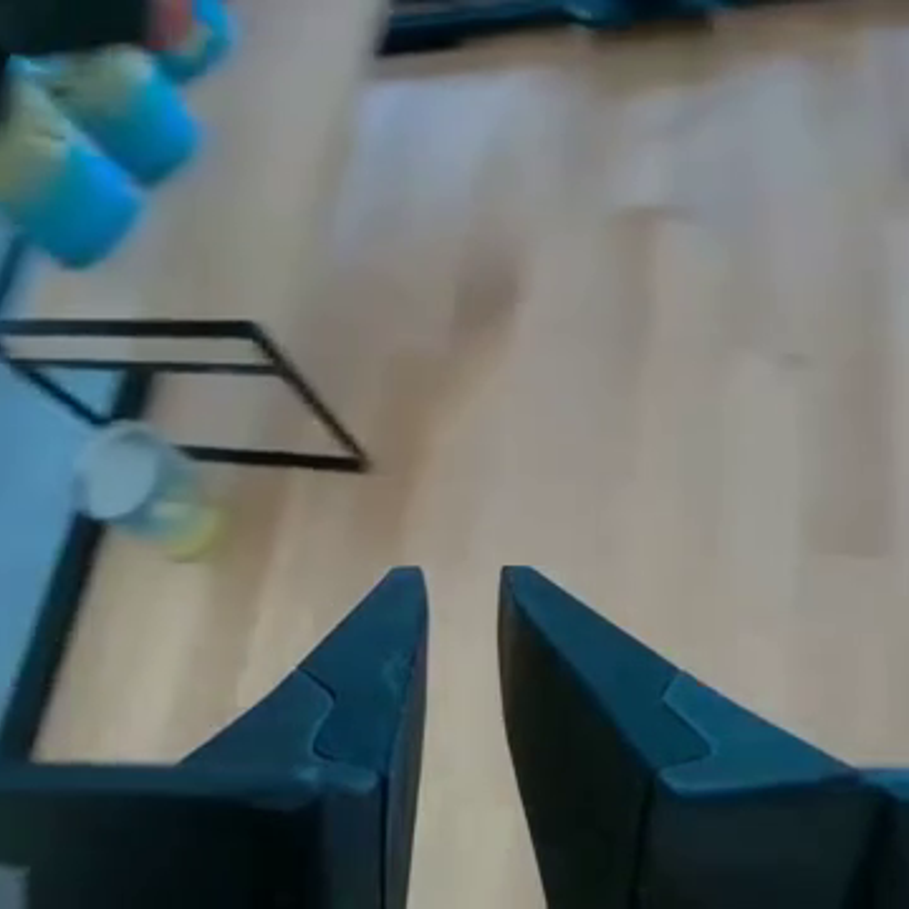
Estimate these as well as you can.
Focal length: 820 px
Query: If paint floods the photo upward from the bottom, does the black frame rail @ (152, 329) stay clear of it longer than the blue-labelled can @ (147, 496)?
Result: Yes.
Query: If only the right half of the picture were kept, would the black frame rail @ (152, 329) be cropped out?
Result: Yes.
